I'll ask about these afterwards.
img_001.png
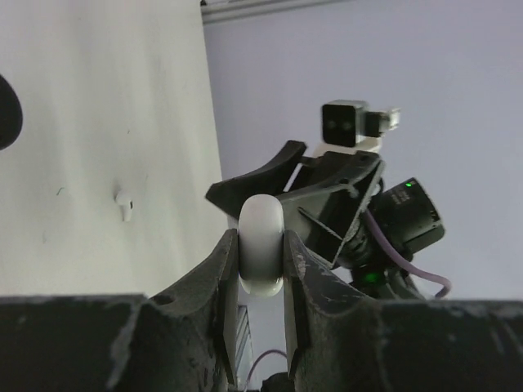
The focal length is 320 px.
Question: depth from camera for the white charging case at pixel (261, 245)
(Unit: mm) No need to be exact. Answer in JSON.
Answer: {"result_mm": 135}

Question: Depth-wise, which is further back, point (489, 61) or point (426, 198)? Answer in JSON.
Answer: {"result": "point (489, 61)"}

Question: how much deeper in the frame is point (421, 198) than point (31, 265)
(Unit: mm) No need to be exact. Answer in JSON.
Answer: {"result_mm": 111}

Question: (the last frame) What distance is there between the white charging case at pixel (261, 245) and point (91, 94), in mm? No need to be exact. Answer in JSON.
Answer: {"result_mm": 241}

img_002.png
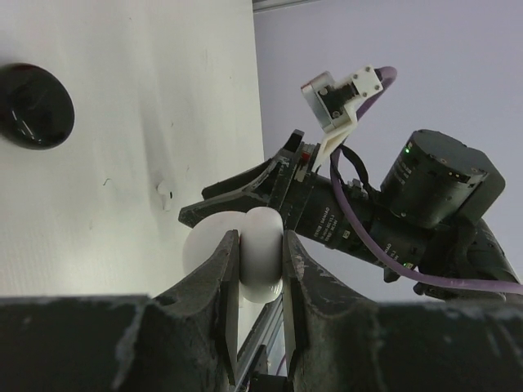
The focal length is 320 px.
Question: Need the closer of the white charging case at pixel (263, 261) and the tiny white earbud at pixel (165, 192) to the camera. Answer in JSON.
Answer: {"result": "white charging case"}

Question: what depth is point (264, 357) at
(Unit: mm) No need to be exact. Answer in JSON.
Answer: {"result_mm": 623}

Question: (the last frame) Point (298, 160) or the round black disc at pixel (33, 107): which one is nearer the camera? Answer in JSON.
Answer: {"result": "round black disc at pixel (33, 107)"}

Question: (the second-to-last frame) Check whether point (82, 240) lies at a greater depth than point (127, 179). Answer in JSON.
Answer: {"result": false}

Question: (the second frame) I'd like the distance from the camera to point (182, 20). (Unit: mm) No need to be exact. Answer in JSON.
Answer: {"result_mm": 389}

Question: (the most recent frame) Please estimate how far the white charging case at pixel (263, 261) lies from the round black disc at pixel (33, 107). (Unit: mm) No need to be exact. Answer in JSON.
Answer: {"result_mm": 157}

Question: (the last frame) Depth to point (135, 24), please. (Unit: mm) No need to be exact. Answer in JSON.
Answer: {"result_mm": 299}

